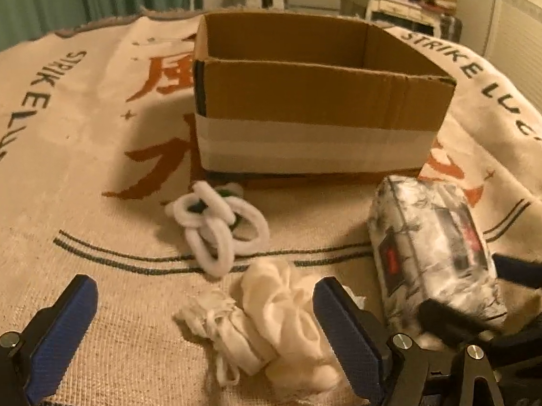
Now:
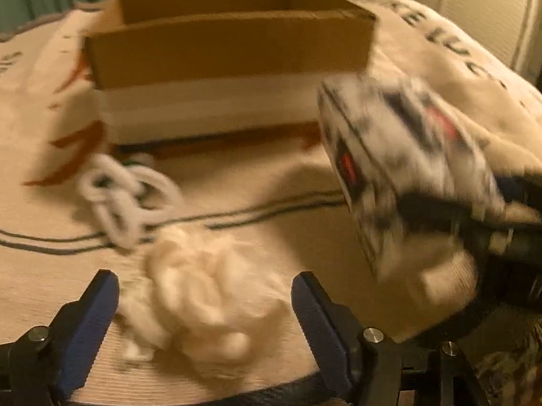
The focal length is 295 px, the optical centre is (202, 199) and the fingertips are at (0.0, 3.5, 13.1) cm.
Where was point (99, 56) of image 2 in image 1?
[208, 84]
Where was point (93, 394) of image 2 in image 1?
out of view
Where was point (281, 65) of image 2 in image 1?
[368, 119]
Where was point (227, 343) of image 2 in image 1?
[317, 374]
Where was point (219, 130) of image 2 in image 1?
[307, 172]
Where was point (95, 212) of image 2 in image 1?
[186, 236]
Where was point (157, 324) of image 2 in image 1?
[251, 352]
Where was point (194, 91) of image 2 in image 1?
[292, 133]
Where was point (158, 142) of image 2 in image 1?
[249, 174]
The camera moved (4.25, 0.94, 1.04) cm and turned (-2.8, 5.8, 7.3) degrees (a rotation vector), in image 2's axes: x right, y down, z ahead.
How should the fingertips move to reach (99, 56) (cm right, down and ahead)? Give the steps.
In image 1: (208, 84)
Lens distortion: too large to triangulate
Depth ≈ 15.8 cm
Right of the camera ≈ -6.4 cm
Down from the camera ≈ -8.8 cm
From the fingertips = (right, down, depth) - fingertips = (-6.4, -8.8, 15.8) - (0.0, 3.5, 13.1) = (-6.4, -12.3, 2.7) cm
Would closing now pinch that exact spot? no
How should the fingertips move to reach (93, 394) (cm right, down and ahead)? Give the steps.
In image 1: out of view, so can't triangulate
Depth ≈ 11.3 cm
Right of the camera ≈ -5.3 cm
Down from the camera ≈ 9.5 cm
From the fingertips = (right, down, depth) - fingertips = (-5.3, 9.5, 11.3) - (0.0, 3.5, 13.1) = (-5.3, 6.0, -1.8) cm
Would closing now pinch that exact spot? no
